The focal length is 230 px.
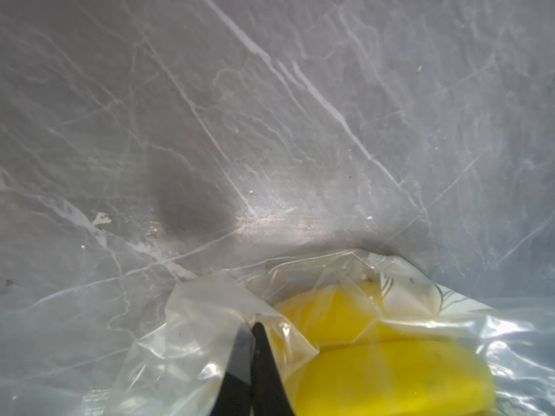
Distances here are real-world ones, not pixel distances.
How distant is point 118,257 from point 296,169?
0.095 m

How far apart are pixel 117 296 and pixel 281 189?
10.0cm

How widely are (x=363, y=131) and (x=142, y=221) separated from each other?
0.369 feet

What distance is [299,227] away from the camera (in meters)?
0.130

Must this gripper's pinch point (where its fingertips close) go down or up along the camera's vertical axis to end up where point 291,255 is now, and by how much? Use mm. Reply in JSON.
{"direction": "up", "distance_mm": 24}

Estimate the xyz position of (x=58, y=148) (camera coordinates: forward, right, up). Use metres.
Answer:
(0.081, -0.085, 0.022)

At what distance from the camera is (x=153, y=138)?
9.0cm

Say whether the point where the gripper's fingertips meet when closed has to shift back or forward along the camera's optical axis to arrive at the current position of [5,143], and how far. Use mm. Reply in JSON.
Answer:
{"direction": "back", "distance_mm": 20}

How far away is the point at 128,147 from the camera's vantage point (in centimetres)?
8.9

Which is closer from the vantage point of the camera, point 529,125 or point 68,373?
point 68,373

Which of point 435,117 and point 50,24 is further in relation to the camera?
point 435,117

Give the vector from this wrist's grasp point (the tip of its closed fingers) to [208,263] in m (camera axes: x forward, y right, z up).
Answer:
(0.027, -0.027, 0.021)

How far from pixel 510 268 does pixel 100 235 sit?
11.18 inches

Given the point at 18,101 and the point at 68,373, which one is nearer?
the point at 18,101

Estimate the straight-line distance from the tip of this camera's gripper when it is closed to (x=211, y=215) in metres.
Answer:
0.053

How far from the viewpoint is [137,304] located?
0.120m

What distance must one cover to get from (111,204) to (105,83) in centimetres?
4.6

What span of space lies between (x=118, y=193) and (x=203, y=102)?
52 mm

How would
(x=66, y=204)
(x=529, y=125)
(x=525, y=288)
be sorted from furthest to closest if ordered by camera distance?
(x=525, y=288), (x=529, y=125), (x=66, y=204)

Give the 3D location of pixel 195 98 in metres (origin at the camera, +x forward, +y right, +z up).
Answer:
(0.089, -0.033, 0.041)

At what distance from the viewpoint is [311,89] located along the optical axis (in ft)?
0.333

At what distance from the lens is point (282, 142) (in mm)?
107

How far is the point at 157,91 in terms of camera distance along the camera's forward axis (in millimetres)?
84

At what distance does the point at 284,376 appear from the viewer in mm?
117

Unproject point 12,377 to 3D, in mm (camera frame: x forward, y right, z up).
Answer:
(116, -148, -89)

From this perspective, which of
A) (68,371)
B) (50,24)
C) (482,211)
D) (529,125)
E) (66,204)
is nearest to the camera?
(50,24)

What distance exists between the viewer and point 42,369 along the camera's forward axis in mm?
120
